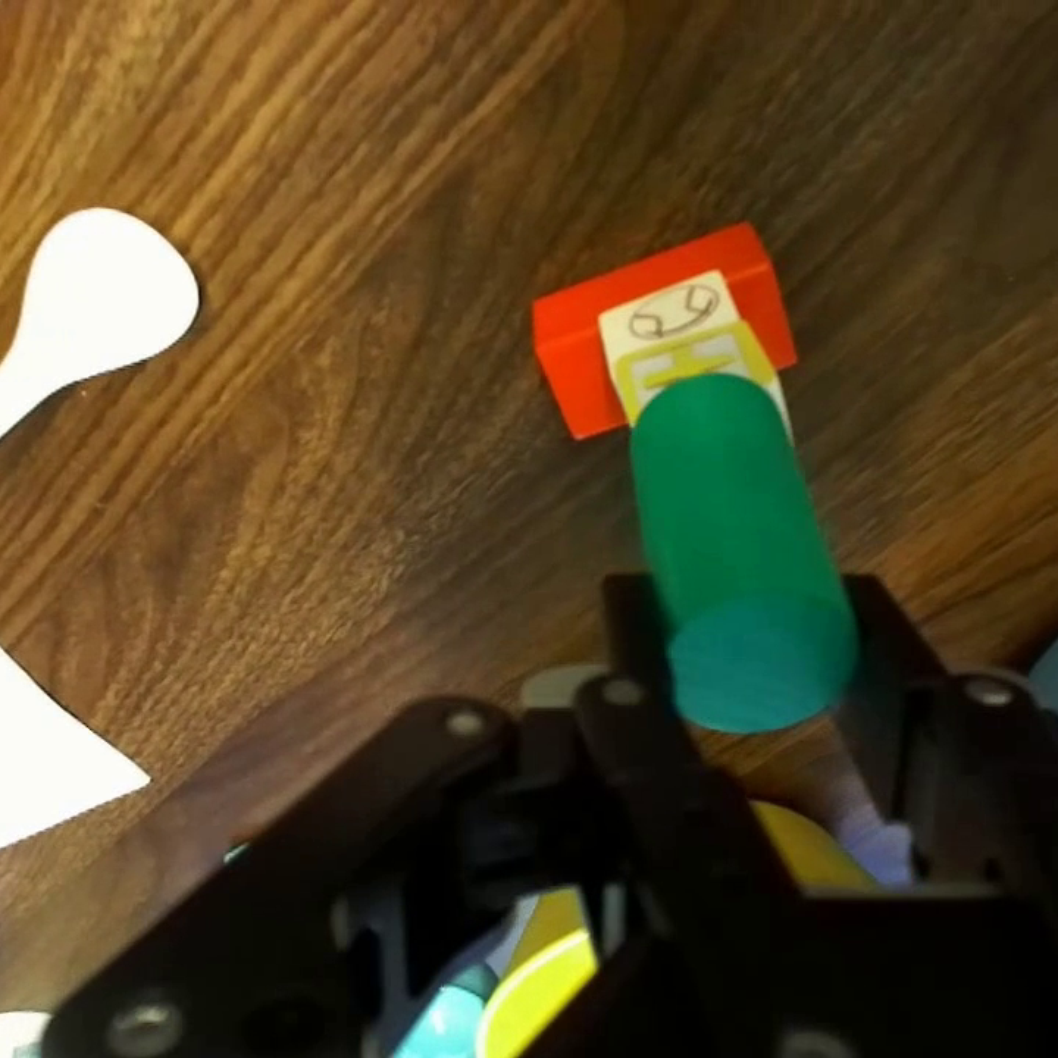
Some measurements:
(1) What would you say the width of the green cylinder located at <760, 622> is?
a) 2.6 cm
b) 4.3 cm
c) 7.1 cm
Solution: a
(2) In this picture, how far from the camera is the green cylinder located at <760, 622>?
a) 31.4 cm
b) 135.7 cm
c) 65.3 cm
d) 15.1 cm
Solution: d
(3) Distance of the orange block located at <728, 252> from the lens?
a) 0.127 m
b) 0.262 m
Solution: b
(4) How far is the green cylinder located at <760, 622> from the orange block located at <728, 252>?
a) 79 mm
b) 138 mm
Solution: b
